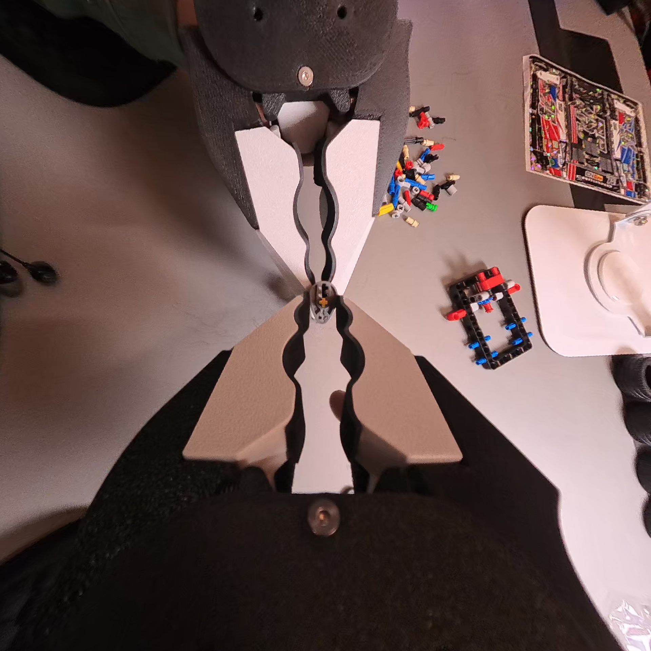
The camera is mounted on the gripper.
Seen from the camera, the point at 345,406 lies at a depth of 0.077 m.
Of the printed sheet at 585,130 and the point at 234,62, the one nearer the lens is the point at 234,62.
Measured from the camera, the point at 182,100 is 0.235 m away.
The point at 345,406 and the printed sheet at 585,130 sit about 0.501 m from each other.
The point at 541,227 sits 0.301 m from the camera.
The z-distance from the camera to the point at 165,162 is 0.225 m.
